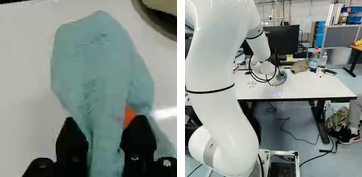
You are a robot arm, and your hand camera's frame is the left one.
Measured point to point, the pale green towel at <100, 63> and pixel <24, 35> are 25.1 centimeters apart.
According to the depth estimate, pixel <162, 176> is 12.0 centimeters from the camera.
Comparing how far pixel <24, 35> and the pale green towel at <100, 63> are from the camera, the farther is pixel <24, 35>.
